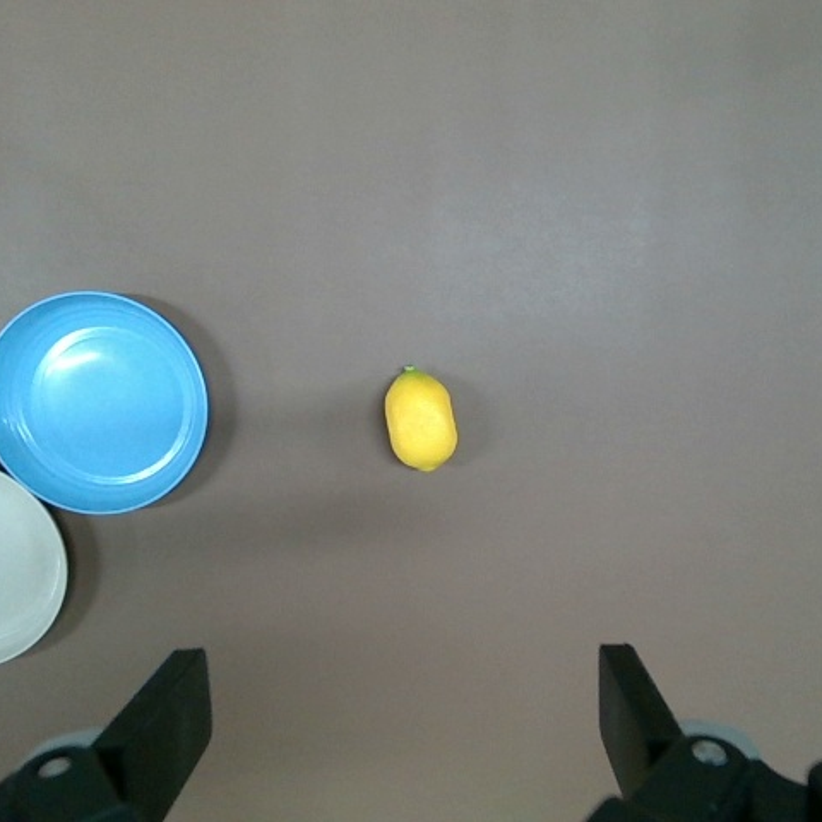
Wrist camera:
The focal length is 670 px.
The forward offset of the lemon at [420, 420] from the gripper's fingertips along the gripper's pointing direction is 390 millimeters.
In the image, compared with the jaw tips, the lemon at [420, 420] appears higher.
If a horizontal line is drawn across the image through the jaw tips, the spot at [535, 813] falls below it.
